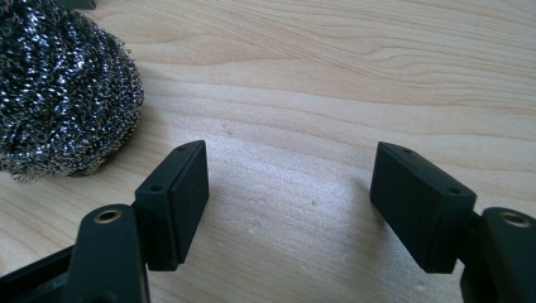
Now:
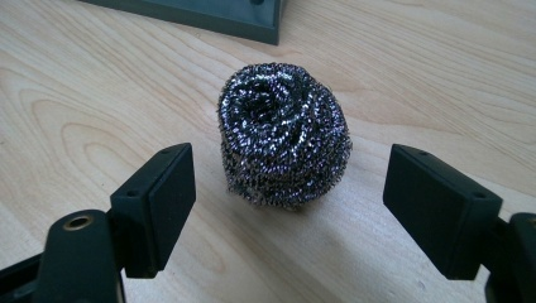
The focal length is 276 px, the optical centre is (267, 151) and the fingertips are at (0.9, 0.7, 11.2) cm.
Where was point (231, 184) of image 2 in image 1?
out of view
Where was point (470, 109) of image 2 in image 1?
[308, 33]
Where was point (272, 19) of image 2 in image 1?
out of view
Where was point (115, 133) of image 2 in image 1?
out of view
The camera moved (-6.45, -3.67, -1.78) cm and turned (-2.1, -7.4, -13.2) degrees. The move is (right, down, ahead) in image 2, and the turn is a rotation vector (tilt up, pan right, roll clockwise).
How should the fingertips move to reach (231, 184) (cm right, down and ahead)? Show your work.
In image 1: out of view, so can't triangulate
Estimated depth ≈ 12.0 cm
Right of the camera = (x − centre x) × depth ÷ focal length = (231 − 267) × 12.0 ÷ 276 = -1.6 cm
Down from the camera = (y − centre y) × depth ÷ focal length = (184 − 151) × 12.0 ÷ 276 = 1.4 cm
From the fingertips = (right, down, depth) − fingertips = (-1.6, 1.4, 12.0) − (0.9, 0.7, 11.2) = (-2.5, 0.7, 0.8) cm
Between the fingers? maybe
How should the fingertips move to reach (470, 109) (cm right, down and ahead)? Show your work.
In image 1: (308, 33)
Lens distortion: small
With the camera's turn undone = (308, 33) rotated by (2.1, 7.4, 13.2) degrees = (375, 34)
Parallax in x = 375 − 470 = -95 px
Pixels from centre = 375 − 267 = 108 px
Depth = (focal length × move right − pixels from centre × move ahead) ÷ parallax = (276 × (-6.45) − 108 × (-1.78)) ÷ (-95) = (-1780.2 − (-192.24)) ÷ (-95) = -1587.96 ÷ (-95) = 16.7 cm
Right of the camera ≈ 12.5 cm
Down from the camera ≈ -2.6 cm
From the fingertips = (right, down, depth) − fingertips = (12.5, -2.6, 16.7) − (0.9, 0.7, 11.2) = (11.6, -3.3, 5.5) cm
Between the fingers? no
